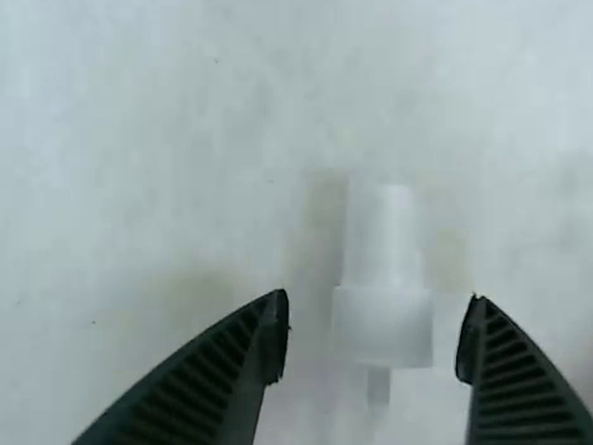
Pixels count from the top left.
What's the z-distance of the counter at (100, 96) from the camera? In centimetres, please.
about 15.9 cm
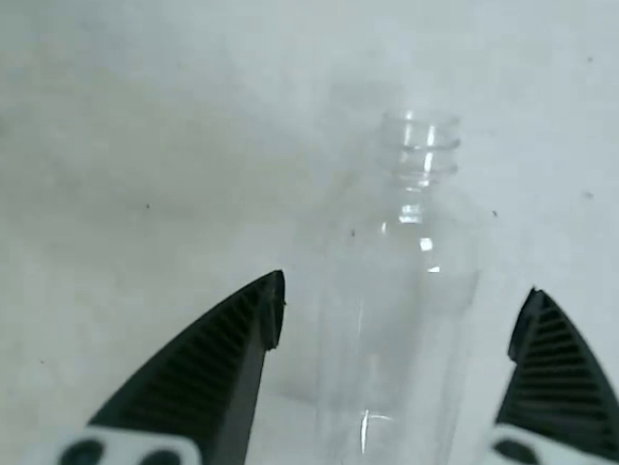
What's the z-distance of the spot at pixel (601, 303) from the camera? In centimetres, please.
about 15.5 cm
